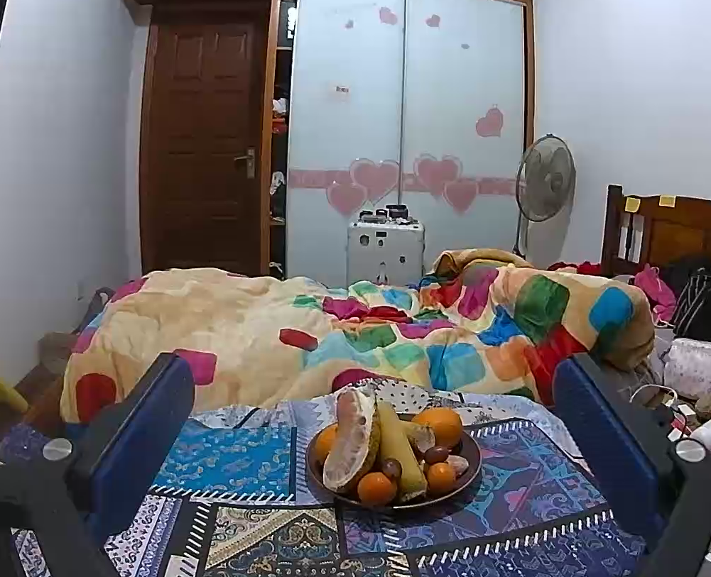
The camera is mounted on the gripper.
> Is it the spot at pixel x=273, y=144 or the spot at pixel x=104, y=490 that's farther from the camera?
spot at pixel x=273, y=144
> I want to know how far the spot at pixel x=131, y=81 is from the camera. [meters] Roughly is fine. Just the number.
2.5
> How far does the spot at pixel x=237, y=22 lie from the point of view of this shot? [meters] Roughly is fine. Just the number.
2.5
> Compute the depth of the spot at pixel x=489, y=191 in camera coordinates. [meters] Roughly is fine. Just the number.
2.4
